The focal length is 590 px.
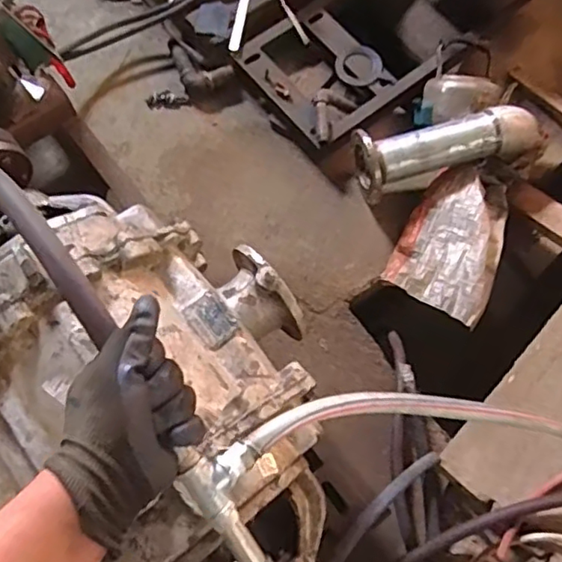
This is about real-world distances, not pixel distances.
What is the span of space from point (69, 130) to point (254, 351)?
856 millimetres

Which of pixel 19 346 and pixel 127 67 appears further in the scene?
pixel 127 67

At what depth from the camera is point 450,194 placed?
152.8 cm

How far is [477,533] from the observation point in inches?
49.03

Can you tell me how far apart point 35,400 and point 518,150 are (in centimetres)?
129.2

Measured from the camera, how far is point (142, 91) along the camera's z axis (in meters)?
1.688

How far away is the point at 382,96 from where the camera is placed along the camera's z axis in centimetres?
163.3

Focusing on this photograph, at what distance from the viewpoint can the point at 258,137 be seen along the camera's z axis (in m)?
1.660

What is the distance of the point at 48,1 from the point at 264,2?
0.668 metres

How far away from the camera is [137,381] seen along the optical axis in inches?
16.42

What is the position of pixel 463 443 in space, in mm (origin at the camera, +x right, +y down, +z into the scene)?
(409, 364, 1321)

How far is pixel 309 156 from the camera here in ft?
5.390

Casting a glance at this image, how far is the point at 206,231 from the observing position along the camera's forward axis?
154.2 centimetres

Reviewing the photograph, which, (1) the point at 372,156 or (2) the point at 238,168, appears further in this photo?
(2) the point at 238,168

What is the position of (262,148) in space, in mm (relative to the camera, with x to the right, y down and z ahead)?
(-53, -372, 1654)

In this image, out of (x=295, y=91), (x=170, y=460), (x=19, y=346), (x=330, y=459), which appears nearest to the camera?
(x=170, y=460)

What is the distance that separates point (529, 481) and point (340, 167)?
892 mm

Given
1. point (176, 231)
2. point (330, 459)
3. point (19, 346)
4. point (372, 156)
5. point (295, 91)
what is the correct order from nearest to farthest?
point (19, 346)
point (176, 231)
point (330, 459)
point (372, 156)
point (295, 91)

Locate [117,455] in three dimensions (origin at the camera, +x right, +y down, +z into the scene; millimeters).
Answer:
(-108, 116, 389)

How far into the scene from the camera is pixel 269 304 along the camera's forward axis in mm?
1022

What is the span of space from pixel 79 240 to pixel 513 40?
151.9 centimetres

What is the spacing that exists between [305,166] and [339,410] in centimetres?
118.1

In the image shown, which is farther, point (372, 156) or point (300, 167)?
point (300, 167)
